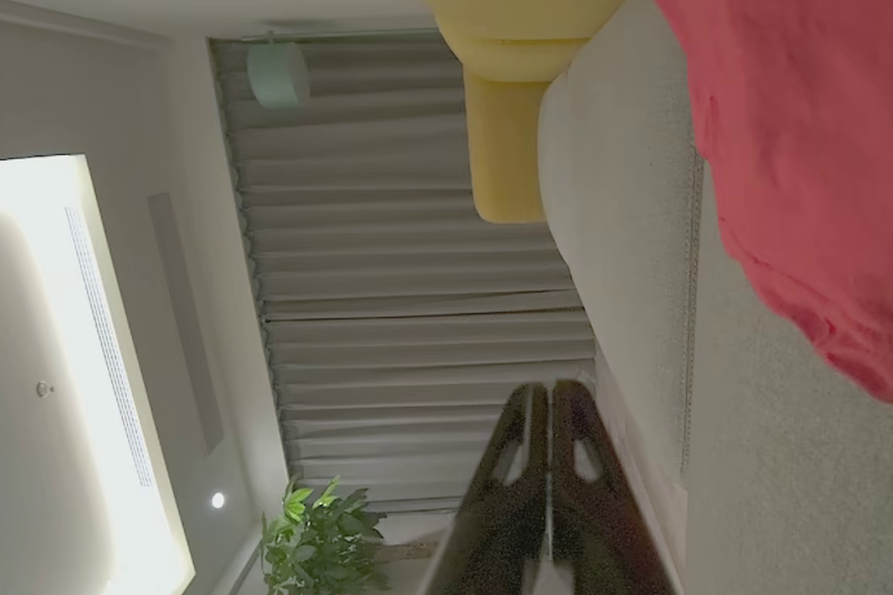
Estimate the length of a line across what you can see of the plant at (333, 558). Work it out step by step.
Physical size: about 59.4 cm
Edge pixels: (262, 567), (375, 554)
Size in the image = sqrt((375 - 262)^2 + (567 - 554)^2) = 114 px
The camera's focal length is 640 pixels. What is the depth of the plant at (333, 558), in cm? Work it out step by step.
Distance from the camera = focal length * physical size / size in the image = 640 * 59.4 / 114 = 333.5 cm
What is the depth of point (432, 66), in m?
3.468
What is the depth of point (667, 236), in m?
0.600
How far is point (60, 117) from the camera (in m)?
2.624
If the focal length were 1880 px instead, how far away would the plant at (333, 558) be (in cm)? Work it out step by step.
Distance from the camera = focal length * physical size / size in the image = 1880 * 59.4 / 114 = 979.6 cm
